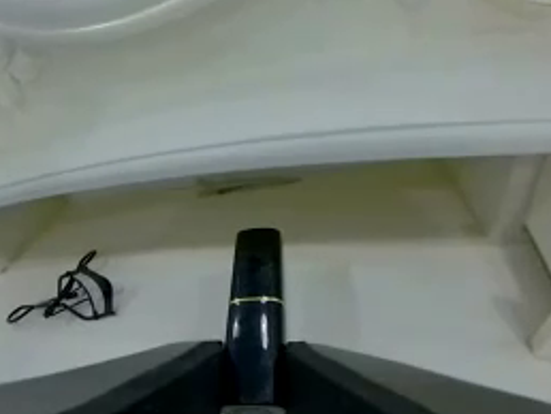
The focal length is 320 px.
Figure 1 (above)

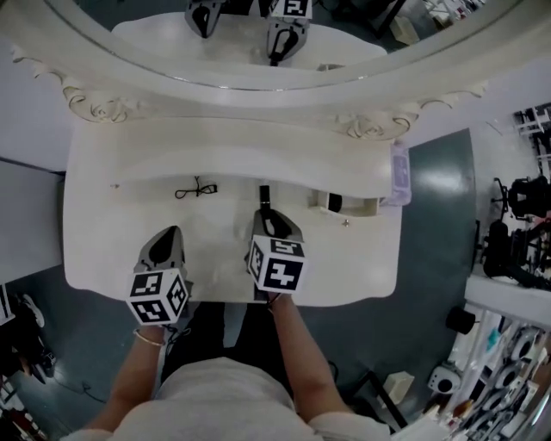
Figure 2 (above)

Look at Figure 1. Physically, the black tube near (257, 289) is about 7 cm in length.
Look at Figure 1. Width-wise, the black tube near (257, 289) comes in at 2 cm.
